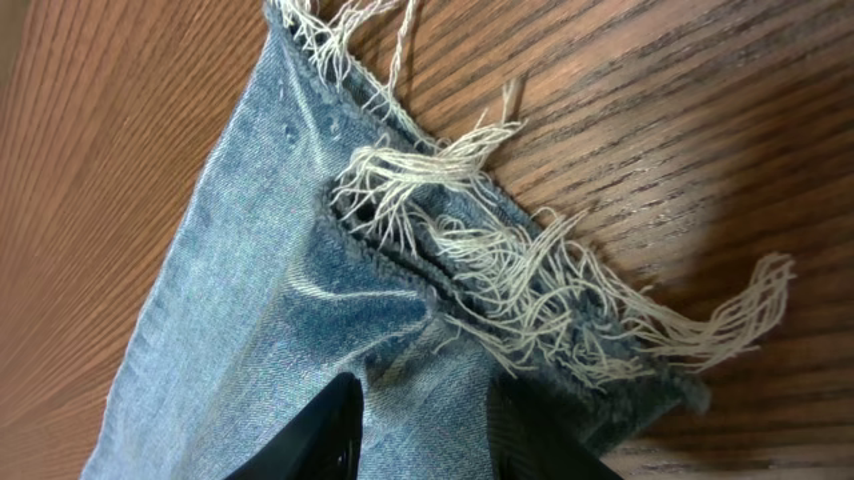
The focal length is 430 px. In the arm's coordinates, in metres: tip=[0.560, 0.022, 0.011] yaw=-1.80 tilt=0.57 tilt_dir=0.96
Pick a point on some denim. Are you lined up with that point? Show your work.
Denim: at (286, 306)
Going straight down, the gripper lands at: (438, 382)
Offset right in the picture ~ -0.047 m
Offset up in the picture ~ 0.009 m
Picture right, in the arm's axes = (cos(yaw), sin(yaw)) = (cos(-1.80), sin(-1.80)) = (-0.227, -0.974)
Picture up, in the arm's axes = (-sin(yaw), cos(yaw)) = (0.974, -0.227)
Move = offset right * picture right + offset up * picture up = -0.047 * (-0.227, -0.974) + 0.009 * (0.974, -0.227) = (0.019, 0.044) m
Target = tip + move = (0.560, 0.022) + (0.019, 0.044) = (0.579, 0.066) m
Length of the move = sqrt(0.019**2 + 0.044**2) = 0.048 m
Lined up (within 0.02 m)? 0.048 >= 0.02, so no
